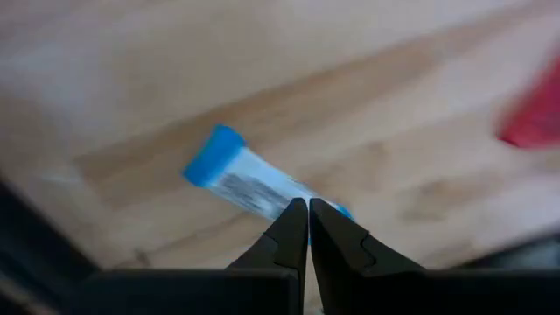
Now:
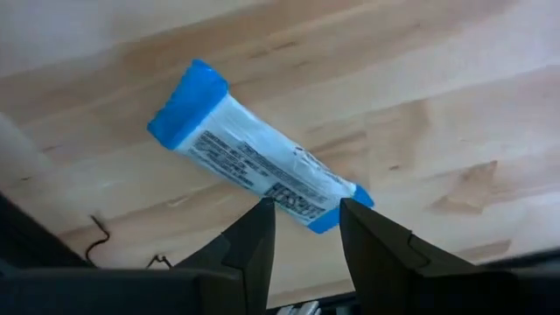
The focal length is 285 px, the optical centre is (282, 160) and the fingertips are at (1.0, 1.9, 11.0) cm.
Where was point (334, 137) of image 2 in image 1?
[321, 170]
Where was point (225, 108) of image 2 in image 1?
[241, 155]
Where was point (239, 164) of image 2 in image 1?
[252, 195]
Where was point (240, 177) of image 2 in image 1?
[253, 205]
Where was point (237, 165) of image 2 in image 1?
[251, 196]
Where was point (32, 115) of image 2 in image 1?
[102, 176]
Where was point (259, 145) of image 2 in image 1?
[265, 179]
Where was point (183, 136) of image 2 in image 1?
[211, 176]
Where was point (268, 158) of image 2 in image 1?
[272, 188]
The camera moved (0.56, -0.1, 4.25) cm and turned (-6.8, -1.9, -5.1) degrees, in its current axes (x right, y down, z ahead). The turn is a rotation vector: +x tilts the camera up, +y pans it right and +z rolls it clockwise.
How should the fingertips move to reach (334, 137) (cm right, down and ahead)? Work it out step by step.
In image 1: (321, 170)
Lens distortion: small
With the camera's turn undone = (321, 170) rotated by (6.8, 1.9, 5.1) degrees = (331, 140)
Disparity in x = 331 − 334 = -3 px, too small to triangulate
Depth by eye ≈ 11.9 cm
Right of the camera = (x − centre x) × depth / focal length = (334 − 282) × 11.9 / 285 = 2.2 cm
Down from the camera = (y − centre y) × depth / focal length = (137 − 160) × 11.9 / 285 = -1.0 cm
From the fingertips = (right, down, depth) − fingertips = (2.2, -1.0, 11.9) − (1.0, 1.9, 11.0) = (1.2, -2.9, 0.9) cm
Would the fingertips close on that exact spot? no
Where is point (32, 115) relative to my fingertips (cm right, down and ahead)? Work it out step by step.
In image 1: (102, 176)
Lens distortion: small
With the camera's turn undone = (102, 176) rotated by (6.8, 1.9, 5.1) degrees = (115, 127)
Disparity in x = 115 − 32 = 83 px
Pixels from centre = 115 − 282 = -167 px
Depth = (focal length × move right − pixels from centre × move ahead) / disparity = (285 × 0.56 − (-167) × 4.25) / 83 = (159.6 − (-709.75)) / 83 = 869.35 / 83 = 10.5 cm
Right of the camera ≈ -9.4 cm
Down from the camera ≈ -1.7 cm
From the fingertips = (right, down, depth) − fingertips = (-9.4, -1.7, 10.5) − (1.0, 1.9, 11.0) = (-10.4, -3.6, -0.5) cm
Would the fingertips close on that exact spot? no
